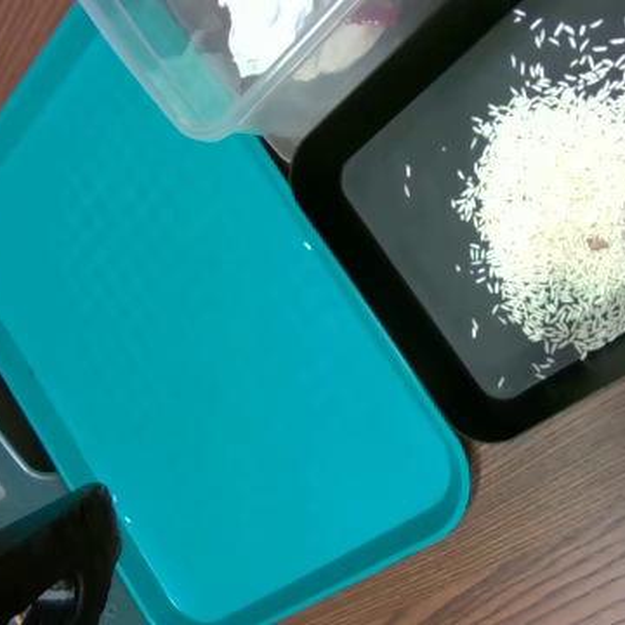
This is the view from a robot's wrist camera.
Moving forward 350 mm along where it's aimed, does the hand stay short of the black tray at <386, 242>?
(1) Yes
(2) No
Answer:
2
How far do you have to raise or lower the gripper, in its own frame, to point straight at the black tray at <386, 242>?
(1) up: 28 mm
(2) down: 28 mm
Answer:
2
